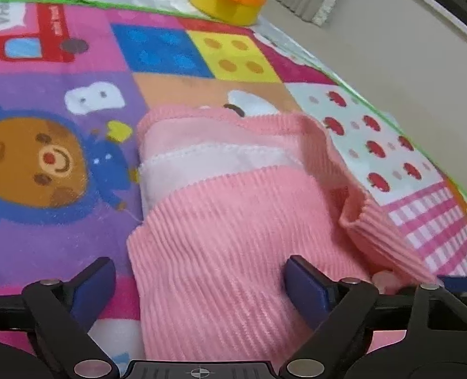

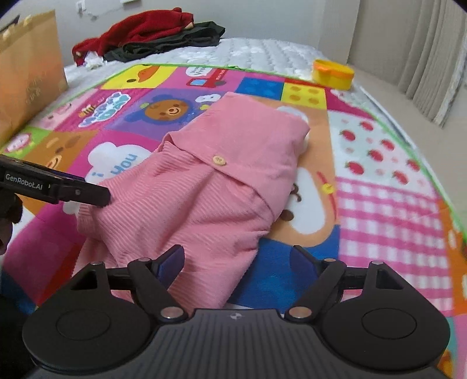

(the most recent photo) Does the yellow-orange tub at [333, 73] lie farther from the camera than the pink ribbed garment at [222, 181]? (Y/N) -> Y
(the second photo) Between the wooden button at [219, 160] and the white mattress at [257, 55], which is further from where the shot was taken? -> the white mattress
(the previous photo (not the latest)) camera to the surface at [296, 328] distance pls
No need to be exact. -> roughly 13 cm
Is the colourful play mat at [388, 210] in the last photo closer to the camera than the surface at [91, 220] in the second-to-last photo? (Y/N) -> N
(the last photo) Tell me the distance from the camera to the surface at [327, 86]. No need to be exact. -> roughly 48 cm
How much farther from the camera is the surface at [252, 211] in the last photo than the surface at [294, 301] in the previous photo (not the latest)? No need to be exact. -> 6 cm
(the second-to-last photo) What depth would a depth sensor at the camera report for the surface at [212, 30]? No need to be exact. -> roughly 47 cm
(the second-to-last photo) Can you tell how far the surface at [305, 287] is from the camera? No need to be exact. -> roughly 13 cm
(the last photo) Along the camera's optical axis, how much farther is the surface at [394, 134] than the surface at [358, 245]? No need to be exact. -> roughly 14 cm
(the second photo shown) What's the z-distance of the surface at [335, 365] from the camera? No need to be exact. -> roughly 4 cm
